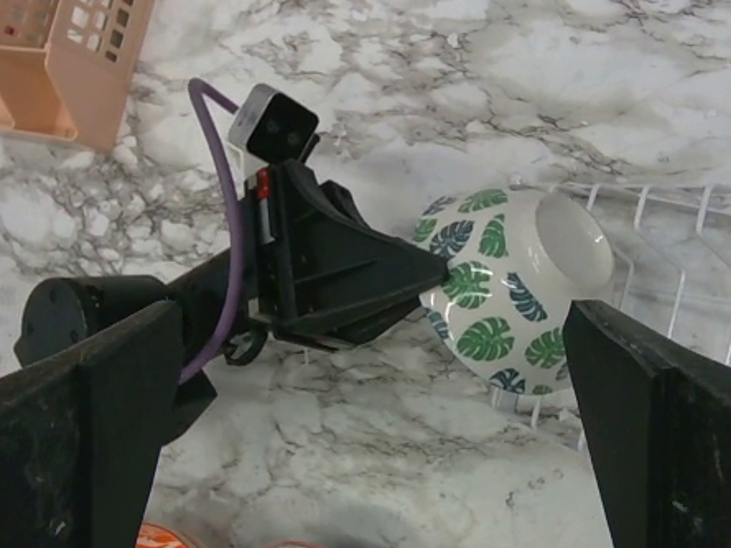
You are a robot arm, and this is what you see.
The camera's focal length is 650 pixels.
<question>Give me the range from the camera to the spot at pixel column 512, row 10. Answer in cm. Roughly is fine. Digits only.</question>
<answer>46</answer>
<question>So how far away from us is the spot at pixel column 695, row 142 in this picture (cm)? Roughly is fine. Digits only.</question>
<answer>40</answer>
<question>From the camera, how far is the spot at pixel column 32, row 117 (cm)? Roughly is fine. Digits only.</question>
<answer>61</answer>
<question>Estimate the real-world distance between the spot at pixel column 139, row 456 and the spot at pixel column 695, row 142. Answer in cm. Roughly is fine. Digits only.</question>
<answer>39</answer>
